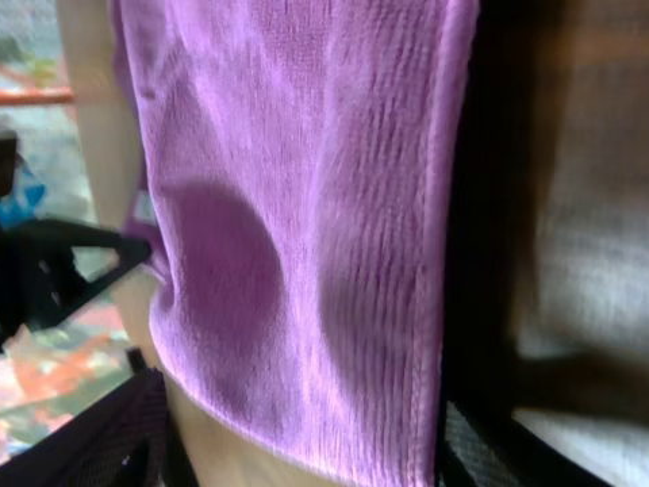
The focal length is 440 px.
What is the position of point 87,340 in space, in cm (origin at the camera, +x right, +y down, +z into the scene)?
(-70.4, 28.7, 124.5)

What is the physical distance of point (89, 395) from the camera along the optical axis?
130.1 cm

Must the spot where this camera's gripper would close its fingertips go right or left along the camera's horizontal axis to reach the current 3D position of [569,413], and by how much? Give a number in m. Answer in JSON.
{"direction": "right", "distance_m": 0.047}

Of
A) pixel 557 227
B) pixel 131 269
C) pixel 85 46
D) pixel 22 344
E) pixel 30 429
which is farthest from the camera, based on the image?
pixel 30 429

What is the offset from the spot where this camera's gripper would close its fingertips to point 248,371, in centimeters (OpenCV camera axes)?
(-1.8, 0.9, 5.1)

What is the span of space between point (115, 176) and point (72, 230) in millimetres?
233

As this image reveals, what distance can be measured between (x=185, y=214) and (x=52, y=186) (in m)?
1.122

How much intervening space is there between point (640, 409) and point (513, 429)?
0.017m

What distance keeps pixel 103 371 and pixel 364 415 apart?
1.439 metres

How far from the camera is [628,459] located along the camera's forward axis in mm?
68

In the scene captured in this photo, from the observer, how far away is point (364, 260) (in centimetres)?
8.6

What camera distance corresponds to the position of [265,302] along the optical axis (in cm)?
14.5

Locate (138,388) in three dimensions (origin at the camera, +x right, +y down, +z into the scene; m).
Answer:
(-0.035, 0.027, 0.079)

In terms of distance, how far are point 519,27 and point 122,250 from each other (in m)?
0.261

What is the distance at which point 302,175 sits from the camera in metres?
0.125

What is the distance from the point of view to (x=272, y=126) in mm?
133

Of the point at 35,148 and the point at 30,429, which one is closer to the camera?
the point at 35,148

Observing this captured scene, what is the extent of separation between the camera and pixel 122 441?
0.071 m

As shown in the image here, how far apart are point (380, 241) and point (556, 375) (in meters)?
0.036

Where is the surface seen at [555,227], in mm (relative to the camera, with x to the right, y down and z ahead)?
(35, -2, 69)

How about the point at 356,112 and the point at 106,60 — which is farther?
the point at 106,60

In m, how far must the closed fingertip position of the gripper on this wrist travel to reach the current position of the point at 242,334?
0.059

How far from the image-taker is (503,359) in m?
0.083

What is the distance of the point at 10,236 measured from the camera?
0.801 ft

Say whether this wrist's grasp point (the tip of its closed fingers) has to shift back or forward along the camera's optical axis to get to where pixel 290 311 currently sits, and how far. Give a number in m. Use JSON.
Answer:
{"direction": "forward", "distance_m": 0.040}

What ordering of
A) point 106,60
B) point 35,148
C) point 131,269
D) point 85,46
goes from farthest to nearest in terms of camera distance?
point 35,148 → point 85,46 → point 106,60 → point 131,269

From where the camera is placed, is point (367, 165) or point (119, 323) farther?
point (119, 323)
